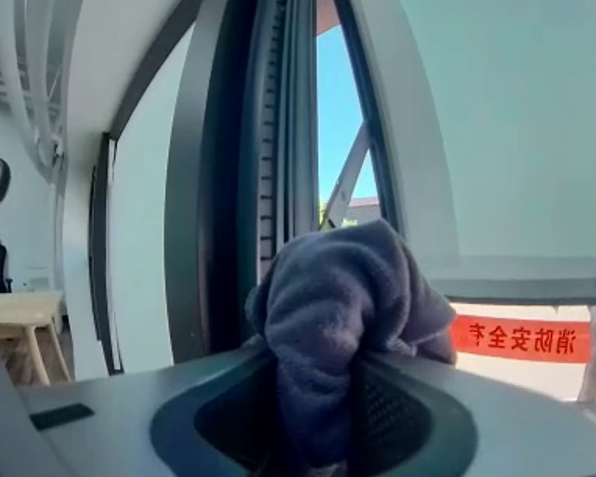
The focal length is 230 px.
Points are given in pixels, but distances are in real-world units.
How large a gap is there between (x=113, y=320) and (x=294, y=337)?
1.753 metres

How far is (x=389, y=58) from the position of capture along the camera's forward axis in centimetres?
29.8

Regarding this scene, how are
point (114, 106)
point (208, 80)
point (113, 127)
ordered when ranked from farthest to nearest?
point (113, 127) → point (114, 106) → point (208, 80)

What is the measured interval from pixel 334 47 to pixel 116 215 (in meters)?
1.469

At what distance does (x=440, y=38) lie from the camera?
0.244m

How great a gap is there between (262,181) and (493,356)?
431.5 cm

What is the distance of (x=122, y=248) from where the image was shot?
1.106 metres

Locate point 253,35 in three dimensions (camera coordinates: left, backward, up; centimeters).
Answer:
(4.6, -17.6, 18.9)

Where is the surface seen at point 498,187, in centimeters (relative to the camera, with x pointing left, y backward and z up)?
(-29.0, -26.8, 7.2)

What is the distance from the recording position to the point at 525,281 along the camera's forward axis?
0.894ft

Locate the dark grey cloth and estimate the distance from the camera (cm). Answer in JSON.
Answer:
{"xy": [334, 303], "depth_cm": 8.5}

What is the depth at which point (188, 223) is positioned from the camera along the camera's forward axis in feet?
0.581

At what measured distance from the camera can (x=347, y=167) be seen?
286 millimetres

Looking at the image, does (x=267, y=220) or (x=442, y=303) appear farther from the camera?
(x=267, y=220)

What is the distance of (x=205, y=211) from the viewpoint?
170 mm

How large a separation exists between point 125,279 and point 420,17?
4.648ft

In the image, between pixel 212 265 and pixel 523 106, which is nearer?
pixel 212 265

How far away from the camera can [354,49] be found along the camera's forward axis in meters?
0.303
